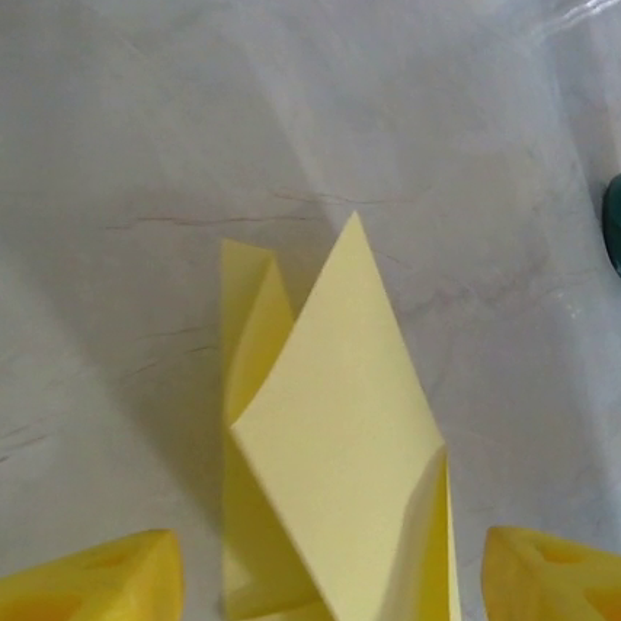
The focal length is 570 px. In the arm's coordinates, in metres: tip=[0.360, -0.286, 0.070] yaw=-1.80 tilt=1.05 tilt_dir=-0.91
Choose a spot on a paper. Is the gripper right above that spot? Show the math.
Paper: pixel (342, 573)
Spot straight below the gripper: (166, 548)
Gap right in the image ≈ 0.024 m
Gap up in the image ≈ -0.006 m
Image right, in the arm's axes = (cos(yaw), sin(yaw)) = (cos(-1.80), sin(-1.80)) = (-0.227, -0.974)
Image up, in the arm's axes = (-sin(yaw), cos(yaw)) = (0.974, -0.227)
Move = gap right × image right + gap up × image up = 0.024 × (-0.227, -0.974) + (-0.006) × (0.974, -0.227) = (-0.011, -0.022) m
New position = tip + move = (0.360, -0.286) + (-0.011, -0.022) = (0.349, -0.308) m
Distance to move = √((-0.011)² + (-0.022)²) = 0.025 m
Lined up (within 0.02 m)? 0.025 ≥ 0.02, so no
